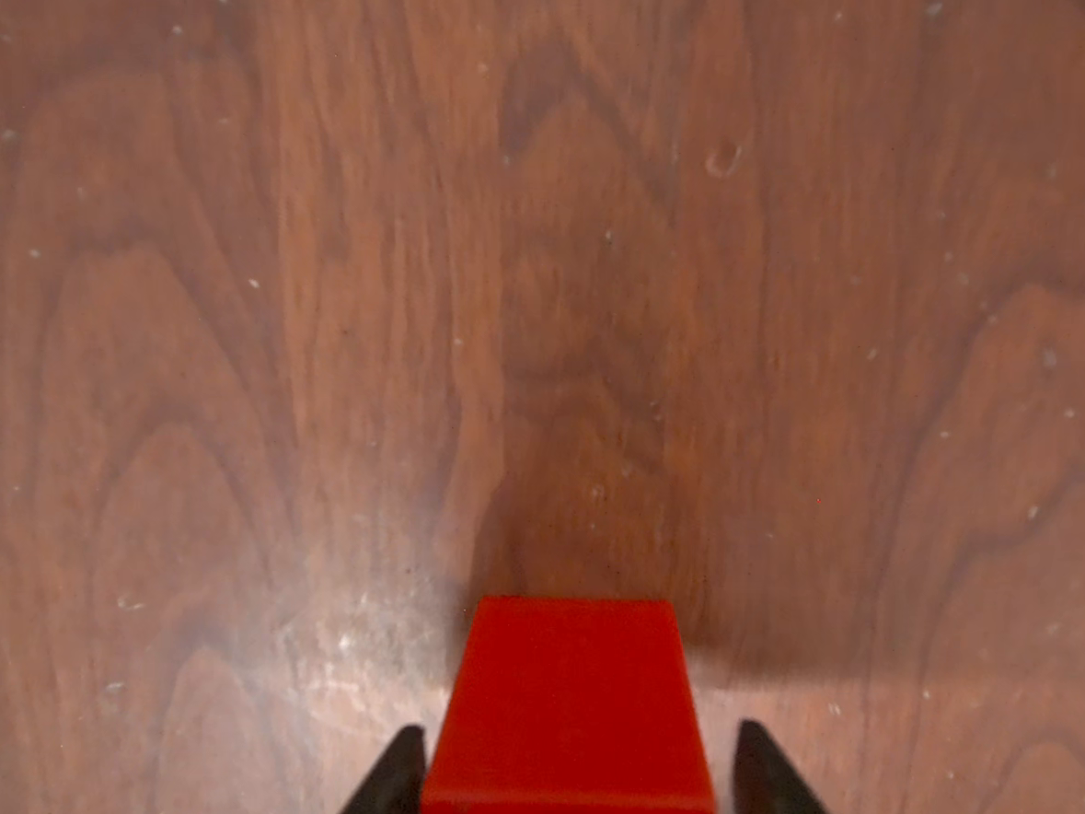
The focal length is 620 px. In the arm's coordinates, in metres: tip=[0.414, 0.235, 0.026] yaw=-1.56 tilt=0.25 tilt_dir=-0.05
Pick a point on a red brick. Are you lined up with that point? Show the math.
Red brick: at (566, 659)
Where the gripper would land: (588, 761)
Error right in the picture: about -0.004 m
Error up in the picture: about 0.018 m
Picture right, in the arm's axes = (cos(yaw), sin(yaw)) = (cos(-1.56), sin(-1.56)) = (0.011, -1.000)
Picture up, in the arm's axes = (-sin(yaw), cos(yaw)) = (1.000, 0.011)
Move = error right * picture right + error up * picture up = -0.004 * (0.011, -1.000) + 0.018 * (1.000, 0.011) = (0.018, 0.004) m
Goal = tip + move = (0.414, 0.235) + (0.018, 0.004) = (0.432, 0.239) m
Distance to move = sqrt(0.018^2 + 0.004^2) = 0.018 m
Lined up (within 0.02 m)? 0.018 < 0.02, so yes
